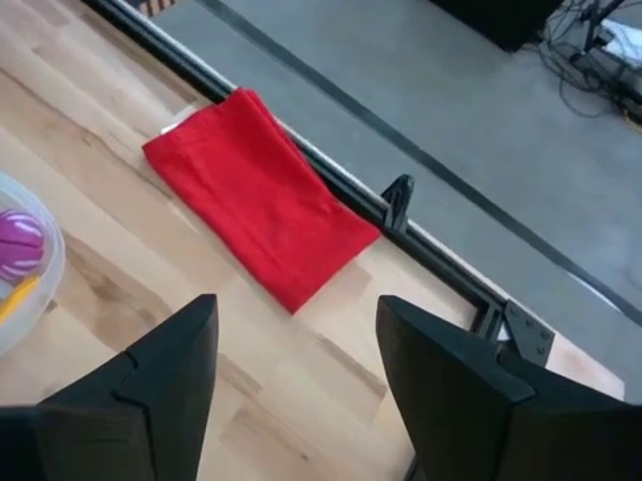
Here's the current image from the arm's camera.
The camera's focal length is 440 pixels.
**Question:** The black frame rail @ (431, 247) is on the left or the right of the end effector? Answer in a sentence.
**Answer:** The side of the gripper that the black frame rail @ (431, 247) is on is the right.

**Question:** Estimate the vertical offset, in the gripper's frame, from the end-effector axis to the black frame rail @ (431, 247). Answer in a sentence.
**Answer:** The up/down offset of the black frame rail @ (431, 247) from the tool axis, in the gripper frame, is 11.5 cm down.

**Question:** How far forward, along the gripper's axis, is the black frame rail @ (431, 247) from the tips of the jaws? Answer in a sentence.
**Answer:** Projected onto the approach axis, the distance from the fingertips to the black frame rail @ (431, 247) comes to 33.6 cm.

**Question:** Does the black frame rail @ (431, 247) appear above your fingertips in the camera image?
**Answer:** Yes.

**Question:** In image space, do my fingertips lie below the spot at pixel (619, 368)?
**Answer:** No.

